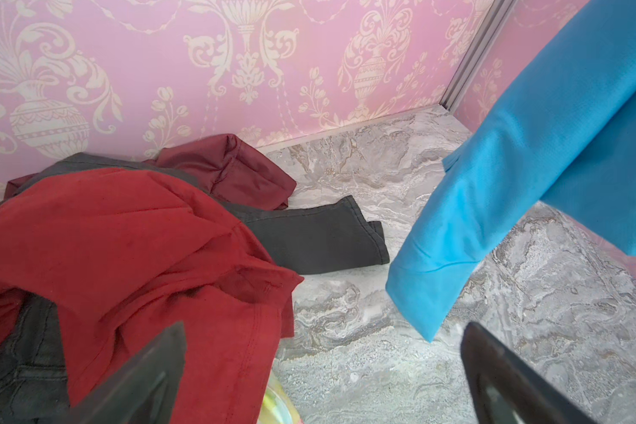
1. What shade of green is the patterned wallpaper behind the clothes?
The wallpaper is pink, not green.
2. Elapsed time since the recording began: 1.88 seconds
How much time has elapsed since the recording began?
The elapsed time since the recording began is 1.88 seconds.
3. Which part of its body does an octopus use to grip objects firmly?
An octopus uses the suckers on its arms to grip objects firmly.
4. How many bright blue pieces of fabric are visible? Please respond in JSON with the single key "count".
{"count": 1}
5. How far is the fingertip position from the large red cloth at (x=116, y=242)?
about 10.5 inches
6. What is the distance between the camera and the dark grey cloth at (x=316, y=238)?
about 18.6 inches
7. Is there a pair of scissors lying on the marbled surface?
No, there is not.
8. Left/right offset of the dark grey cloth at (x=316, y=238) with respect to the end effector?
left 0.3 inches
